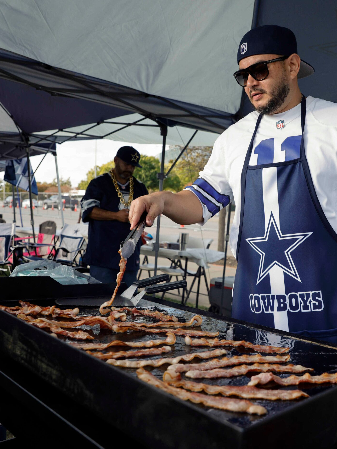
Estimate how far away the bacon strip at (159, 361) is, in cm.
117.9
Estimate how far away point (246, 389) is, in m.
0.957
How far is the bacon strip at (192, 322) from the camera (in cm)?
159.7
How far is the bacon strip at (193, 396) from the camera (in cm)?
90.4
